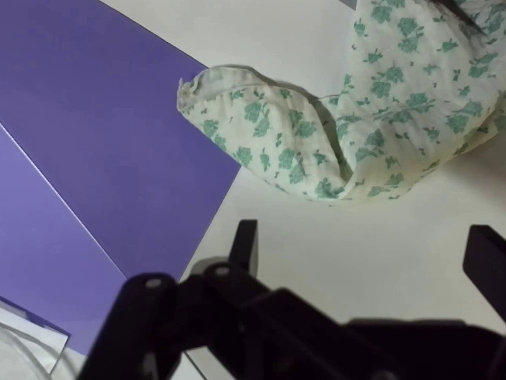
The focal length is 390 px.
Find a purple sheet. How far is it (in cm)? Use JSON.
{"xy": [72, 73], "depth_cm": 31.6}
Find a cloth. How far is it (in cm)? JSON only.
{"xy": [445, 81], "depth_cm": 28.2}
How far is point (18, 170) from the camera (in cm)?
34.5
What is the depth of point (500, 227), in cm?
33.5
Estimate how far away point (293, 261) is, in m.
0.36
